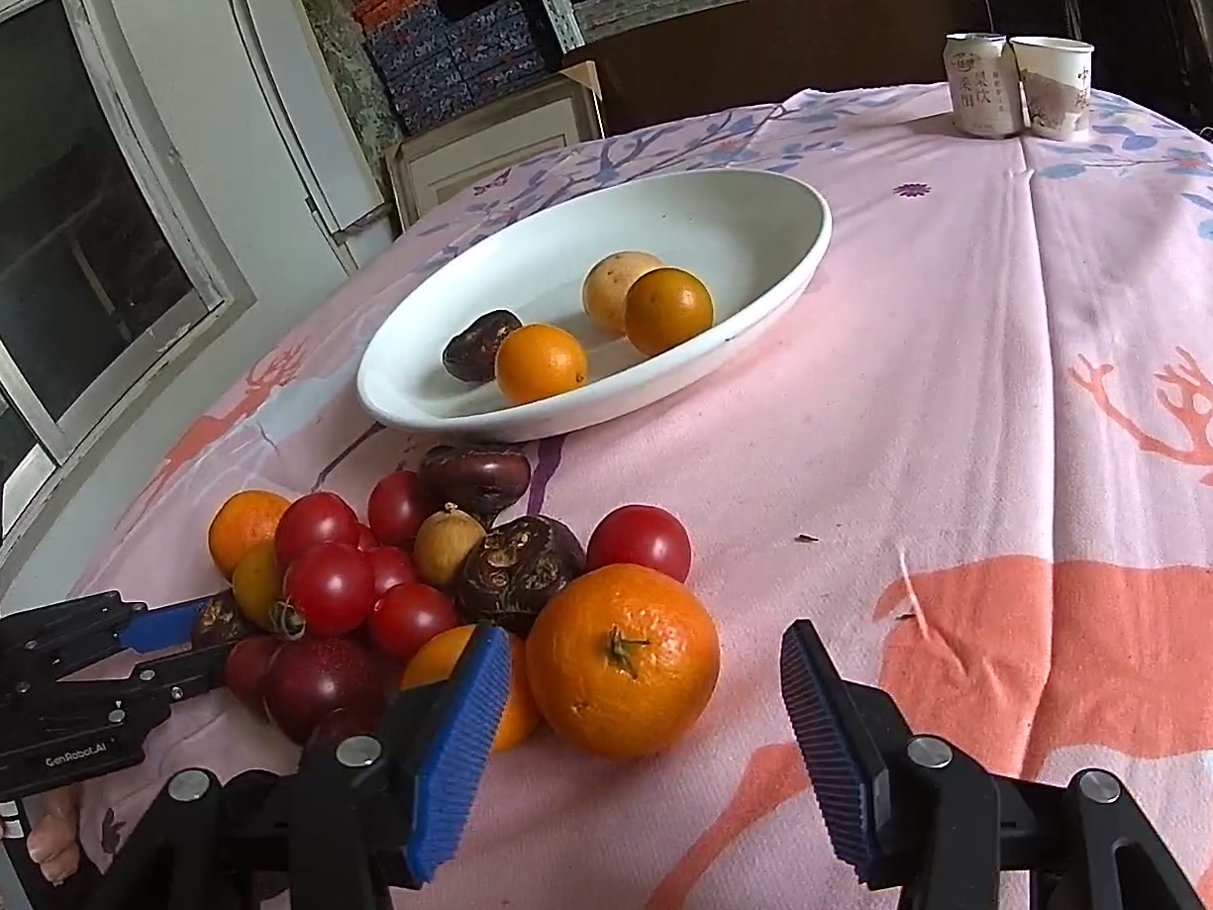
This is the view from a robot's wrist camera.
Adding atmospheric haze in post, where far objects fade toward gray, which of the paper cup near 1053,66 or the tomato near 635,536 would keep more of its original color?
Answer: the tomato
Should I tell a person facing the camera to turn to their right from the paper cup near 1053,66 to find the tomato near 635,536?
Answer: yes
If the paper cup near 1053,66 gets picked up only if it is not closer to the camera than the tomato near 635,536, does the paper cup near 1053,66 get picked up?
Answer: yes
Would pulling the tomato near 635,536 toward the paper cup near 1053,66 mean dragging it to the left in the image?
Answer: no
If the image is revealed gradually from the bottom up, which of the tomato near 635,536 or the paper cup near 1053,66 appears first?
Answer: the tomato
